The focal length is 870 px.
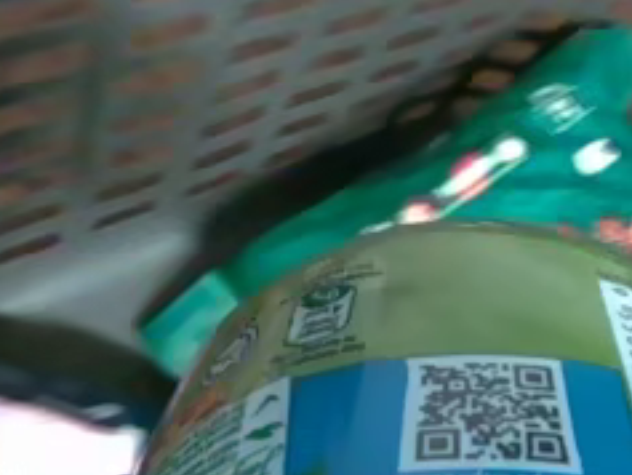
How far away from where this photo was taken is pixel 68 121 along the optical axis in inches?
10.06

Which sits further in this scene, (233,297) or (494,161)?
(233,297)

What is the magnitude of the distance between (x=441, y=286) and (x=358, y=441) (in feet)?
0.06

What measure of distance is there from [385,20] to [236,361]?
0.22 meters

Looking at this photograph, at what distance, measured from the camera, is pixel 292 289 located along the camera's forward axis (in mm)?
89

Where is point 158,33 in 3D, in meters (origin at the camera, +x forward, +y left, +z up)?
(0.237, 0.040, 0.054)

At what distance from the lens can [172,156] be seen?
0.31 meters

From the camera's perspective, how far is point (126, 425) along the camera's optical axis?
10.93 inches

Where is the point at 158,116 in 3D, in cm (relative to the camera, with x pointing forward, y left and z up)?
(27.7, 4.6, 3.7)

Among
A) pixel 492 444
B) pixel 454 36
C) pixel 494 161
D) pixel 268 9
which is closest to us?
pixel 492 444

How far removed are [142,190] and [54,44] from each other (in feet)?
0.33

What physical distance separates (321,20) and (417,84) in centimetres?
8.3

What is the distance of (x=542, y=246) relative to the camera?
85mm

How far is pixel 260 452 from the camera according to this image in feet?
0.23

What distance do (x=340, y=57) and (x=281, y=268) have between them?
0.251 feet

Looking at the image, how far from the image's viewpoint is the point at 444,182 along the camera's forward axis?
294 mm

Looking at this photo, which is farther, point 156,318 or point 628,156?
point 156,318

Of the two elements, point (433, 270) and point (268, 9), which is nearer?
point (433, 270)

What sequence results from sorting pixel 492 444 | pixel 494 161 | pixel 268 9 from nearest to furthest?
pixel 492 444, pixel 268 9, pixel 494 161

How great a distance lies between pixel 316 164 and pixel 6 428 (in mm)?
159

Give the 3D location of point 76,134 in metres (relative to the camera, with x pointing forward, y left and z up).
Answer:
(0.265, 0.067, 0.030)

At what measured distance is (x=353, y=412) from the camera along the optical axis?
0.223 feet

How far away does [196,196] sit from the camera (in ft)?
1.12
